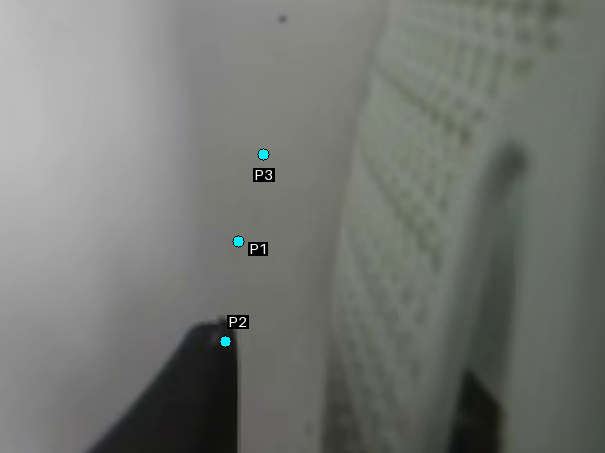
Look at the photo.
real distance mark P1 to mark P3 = 1.7cm
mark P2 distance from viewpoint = 11.3cm
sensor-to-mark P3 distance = 15.8cm
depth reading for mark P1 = 16.3cm
